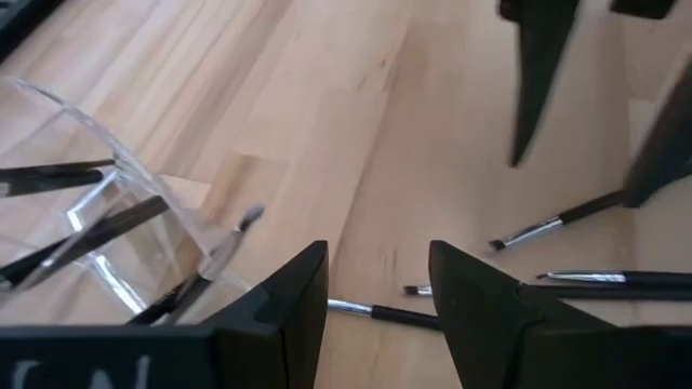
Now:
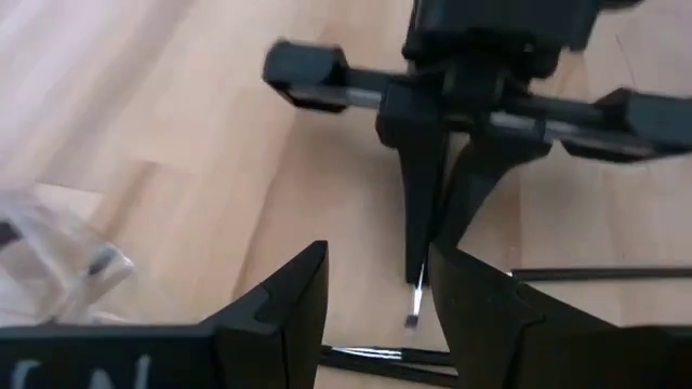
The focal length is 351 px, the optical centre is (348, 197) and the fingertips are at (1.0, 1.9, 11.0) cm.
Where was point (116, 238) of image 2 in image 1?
[223, 220]
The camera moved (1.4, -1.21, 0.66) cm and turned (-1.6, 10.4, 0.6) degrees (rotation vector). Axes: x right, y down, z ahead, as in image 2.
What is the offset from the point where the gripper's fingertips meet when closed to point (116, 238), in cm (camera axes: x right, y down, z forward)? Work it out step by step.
In image 1: (223, 220)
Lens distortion: small, but the shift is too small to rely on once the turn is undone
Estimated depth ≈ 19.0 cm
Right of the camera = (x - centre x) * depth / focal length = (116 - 348) * 19.0 / 351 = -12.6 cm
Down from the camera = (y - centre y) * depth / focal length = (238 - 197) * 19.0 / 351 = 2.2 cm
Offset = (right, down, depth) - fingertips = (-12.6, 2.2, 19.0) - (1.0, 1.9, 11.0) = (-13.6, 0.3, 8.0) cm
Between the fingers? no
